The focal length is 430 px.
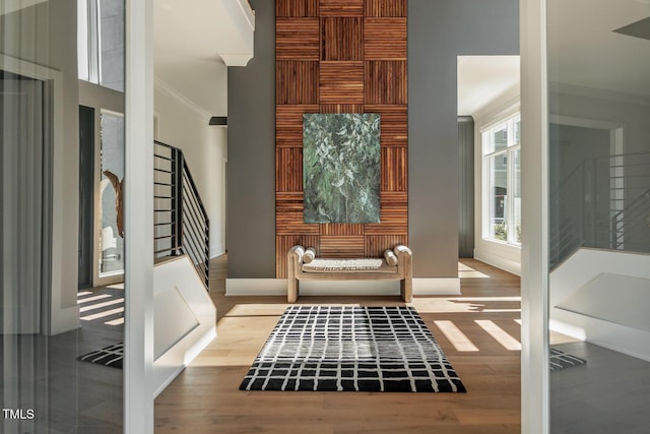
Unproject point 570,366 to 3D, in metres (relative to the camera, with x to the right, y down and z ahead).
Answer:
(0.76, 0.46, 1.33)

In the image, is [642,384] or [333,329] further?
[333,329]

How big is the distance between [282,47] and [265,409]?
427cm

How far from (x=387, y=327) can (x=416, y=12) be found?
150 inches

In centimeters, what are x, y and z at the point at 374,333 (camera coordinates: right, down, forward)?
(40, 96, 351)

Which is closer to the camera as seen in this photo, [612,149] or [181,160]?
[612,149]

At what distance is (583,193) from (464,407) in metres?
1.37

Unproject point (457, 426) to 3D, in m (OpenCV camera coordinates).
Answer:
(0.61, 0.97, 1.98)

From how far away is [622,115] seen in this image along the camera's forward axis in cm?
117

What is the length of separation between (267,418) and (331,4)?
15.6 ft

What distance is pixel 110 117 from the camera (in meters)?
1.42

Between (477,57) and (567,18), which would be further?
(477,57)

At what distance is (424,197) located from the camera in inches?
205

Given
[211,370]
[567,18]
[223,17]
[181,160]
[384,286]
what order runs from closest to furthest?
[567,18]
[211,370]
[181,160]
[223,17]
[384,286]

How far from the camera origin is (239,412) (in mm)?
2148

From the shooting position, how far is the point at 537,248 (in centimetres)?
148

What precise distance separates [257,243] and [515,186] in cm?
454

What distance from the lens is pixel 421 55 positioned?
17.0ft

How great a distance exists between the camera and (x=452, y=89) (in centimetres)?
518

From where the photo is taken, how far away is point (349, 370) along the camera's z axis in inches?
106

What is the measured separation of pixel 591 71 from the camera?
1.27m

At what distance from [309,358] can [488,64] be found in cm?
444

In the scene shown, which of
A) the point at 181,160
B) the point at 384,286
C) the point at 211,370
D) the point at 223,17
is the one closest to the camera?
the point at 211,370
